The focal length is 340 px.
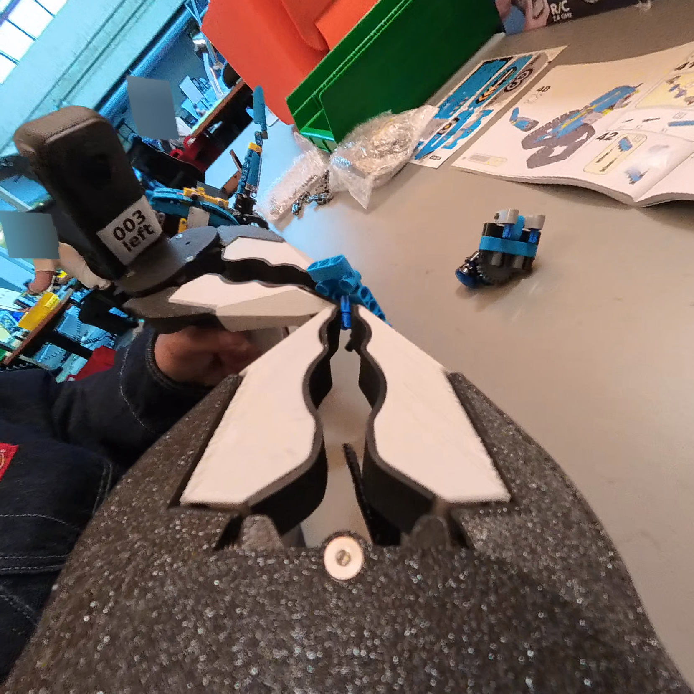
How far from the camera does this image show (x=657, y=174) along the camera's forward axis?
19.3 centimetres

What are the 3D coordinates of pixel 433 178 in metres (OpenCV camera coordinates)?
(0.091, -0.175, 0.347)

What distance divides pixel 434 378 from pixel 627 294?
5.85 inches

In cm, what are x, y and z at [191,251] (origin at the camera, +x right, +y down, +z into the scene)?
(-10.0, -6.2, 21.7)

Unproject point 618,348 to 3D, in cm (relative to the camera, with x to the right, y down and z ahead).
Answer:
(13.1, 0.0, 16.2)

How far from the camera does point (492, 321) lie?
21.3 cm

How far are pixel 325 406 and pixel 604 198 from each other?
234 millimetres

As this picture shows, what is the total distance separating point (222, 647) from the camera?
4.3cm

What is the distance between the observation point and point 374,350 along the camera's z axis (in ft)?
0.34

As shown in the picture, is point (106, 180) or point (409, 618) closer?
point (409, 618)

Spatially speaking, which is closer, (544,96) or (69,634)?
(69,634)

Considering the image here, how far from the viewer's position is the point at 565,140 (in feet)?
0.83

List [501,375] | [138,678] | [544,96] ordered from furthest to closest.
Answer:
[544,96]
[501,375]
[138,678]

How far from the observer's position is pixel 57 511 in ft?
0.77

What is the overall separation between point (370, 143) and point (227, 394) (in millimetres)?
384

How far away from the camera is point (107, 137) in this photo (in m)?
0.18

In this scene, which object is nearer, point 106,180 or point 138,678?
point 138,678

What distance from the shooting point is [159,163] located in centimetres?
269.8

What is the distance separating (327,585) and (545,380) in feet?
0.54

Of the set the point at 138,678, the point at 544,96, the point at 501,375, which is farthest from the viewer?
the point at 544,96

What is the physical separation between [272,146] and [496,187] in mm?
880

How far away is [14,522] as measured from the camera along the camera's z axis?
21.2 cm

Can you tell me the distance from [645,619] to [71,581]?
0.284 ft
